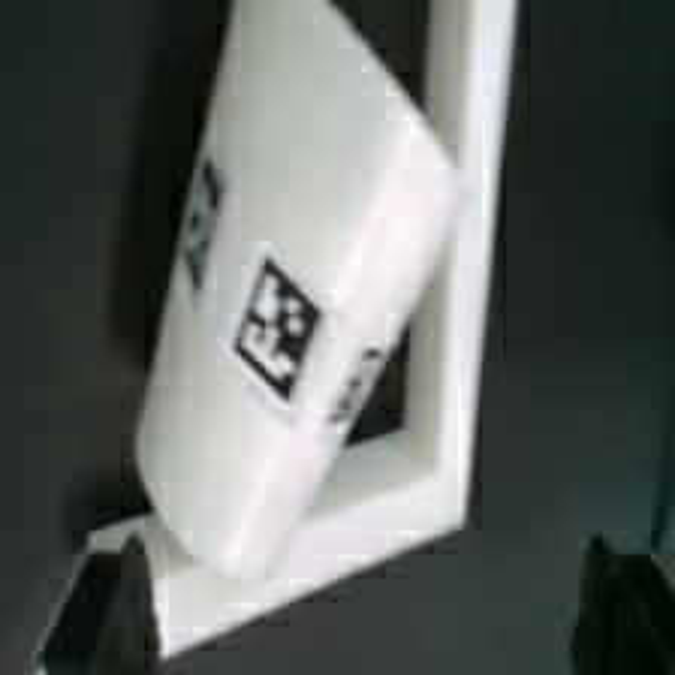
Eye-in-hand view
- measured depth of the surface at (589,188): 0.29 m.
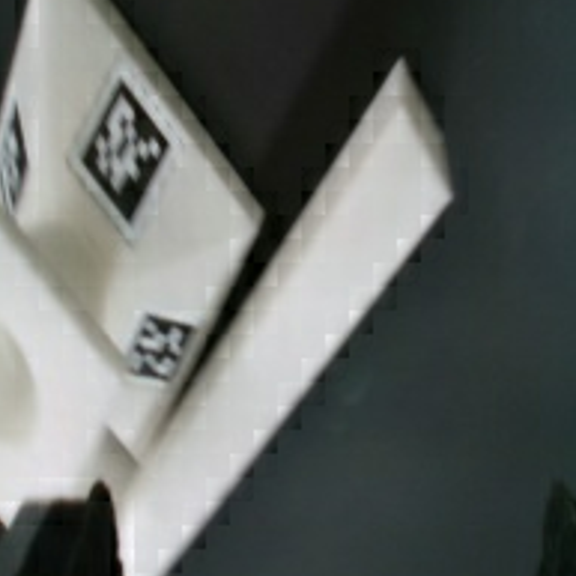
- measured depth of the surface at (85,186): 0.16 m.
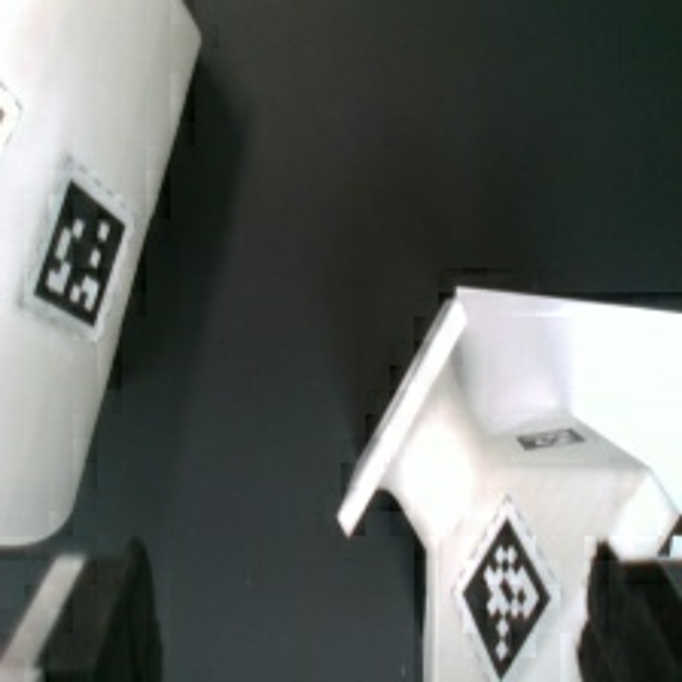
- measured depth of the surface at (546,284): 0.21 m.
